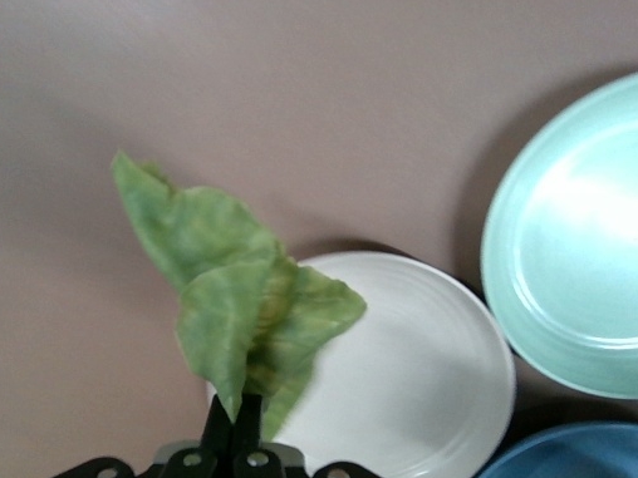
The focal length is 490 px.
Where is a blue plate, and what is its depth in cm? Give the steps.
Pixel: (574, 228)
Edges: (573, 104), (573, 387)
Apparent size = 387 − 104 = 283 px
Physical size ≈ 17.2 cm
Depth = focal length × physical size / apparent size = 490 × 17.2 / 283 = 29.8 cm
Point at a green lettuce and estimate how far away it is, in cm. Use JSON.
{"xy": [259, 311], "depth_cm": 14.6}
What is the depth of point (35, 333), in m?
0.361
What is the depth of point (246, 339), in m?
0.140
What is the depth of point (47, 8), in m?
0.299
